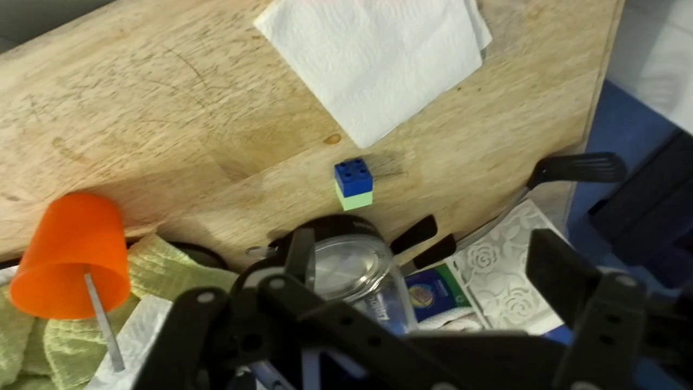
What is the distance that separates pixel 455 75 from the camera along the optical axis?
37.2 cm

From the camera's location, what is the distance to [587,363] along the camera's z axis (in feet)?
0.247

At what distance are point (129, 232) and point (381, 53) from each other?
0.292 meters

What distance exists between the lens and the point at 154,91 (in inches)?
11.85

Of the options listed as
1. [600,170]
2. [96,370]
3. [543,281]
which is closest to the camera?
[543,281]

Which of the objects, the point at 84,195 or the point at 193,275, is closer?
the point at 84,195

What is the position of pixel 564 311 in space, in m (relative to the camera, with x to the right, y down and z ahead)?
(0.073, 0.039, 0.134)

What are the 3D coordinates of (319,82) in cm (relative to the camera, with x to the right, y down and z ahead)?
(-2.5, -9.7, 33.3)

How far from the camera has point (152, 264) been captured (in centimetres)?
38.9

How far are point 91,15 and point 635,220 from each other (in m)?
2.167

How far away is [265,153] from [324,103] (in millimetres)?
75

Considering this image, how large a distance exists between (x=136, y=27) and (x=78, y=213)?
0.517 feet

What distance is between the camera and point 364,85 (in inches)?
13.79

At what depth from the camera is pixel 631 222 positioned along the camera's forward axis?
6.069 feet

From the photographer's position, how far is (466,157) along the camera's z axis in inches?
18.96

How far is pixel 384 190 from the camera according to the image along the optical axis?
0.474m

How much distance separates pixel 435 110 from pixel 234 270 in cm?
29.9

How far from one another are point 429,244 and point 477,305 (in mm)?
107

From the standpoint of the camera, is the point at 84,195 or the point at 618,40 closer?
the point at 84,195

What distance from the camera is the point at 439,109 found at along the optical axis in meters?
0.411

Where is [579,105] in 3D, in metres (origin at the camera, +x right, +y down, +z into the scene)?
(0.276, -0.110, 0.478)

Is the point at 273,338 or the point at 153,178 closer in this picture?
the point at 273,338

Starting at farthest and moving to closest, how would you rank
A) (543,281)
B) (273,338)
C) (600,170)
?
1. (600,170)
2. (543,281)
3. (273,338)
